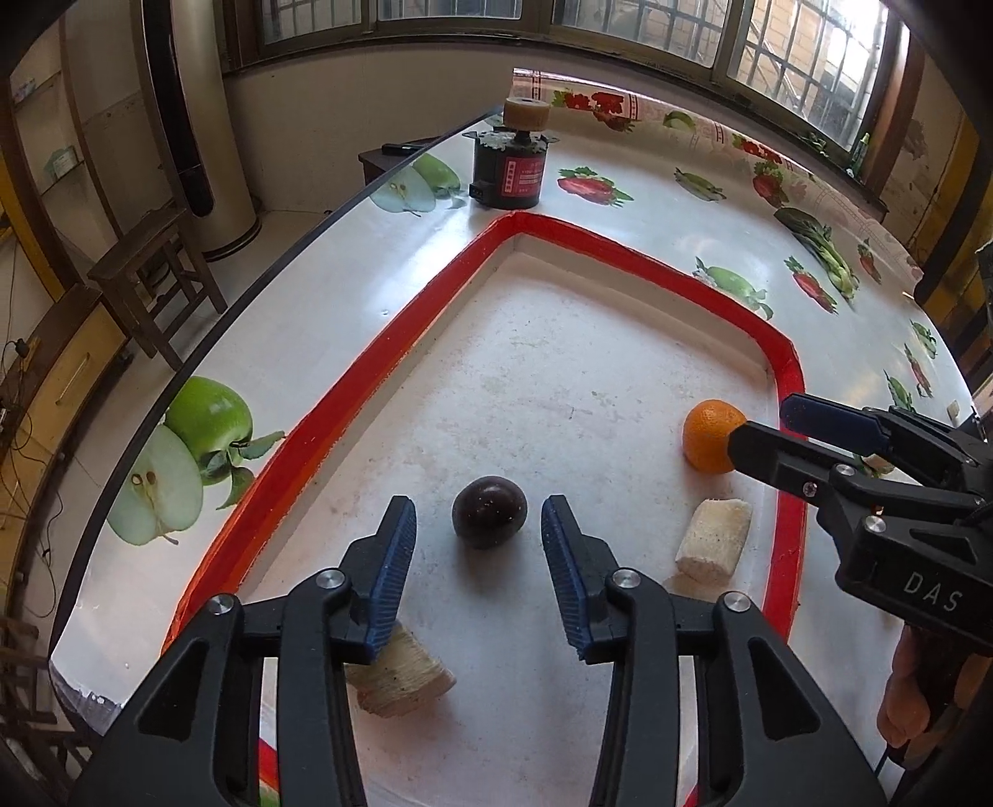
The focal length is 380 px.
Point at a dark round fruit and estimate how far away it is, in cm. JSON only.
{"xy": [489, 511], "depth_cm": 12.4}
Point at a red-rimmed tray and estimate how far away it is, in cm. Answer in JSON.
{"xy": [786, 366], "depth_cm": 18.0}
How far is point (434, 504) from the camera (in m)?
0.147
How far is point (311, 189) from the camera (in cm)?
149.8
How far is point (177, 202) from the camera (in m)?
1.129
